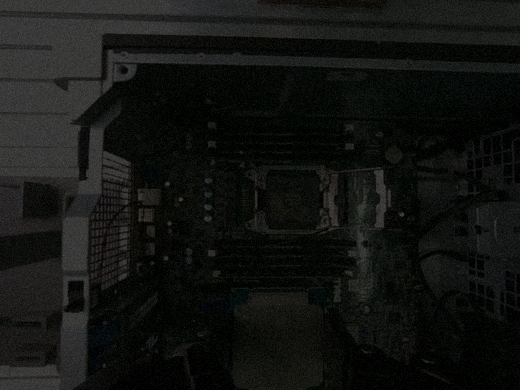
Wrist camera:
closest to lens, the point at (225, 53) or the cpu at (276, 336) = The cpu at (276, 336).
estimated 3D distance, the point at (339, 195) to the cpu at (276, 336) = 233 millimetres.
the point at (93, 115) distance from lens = 215 millimetres.
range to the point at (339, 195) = 357 millimetres.
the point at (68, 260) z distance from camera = 199 millimetres.
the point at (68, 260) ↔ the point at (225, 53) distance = 165 millimetres.
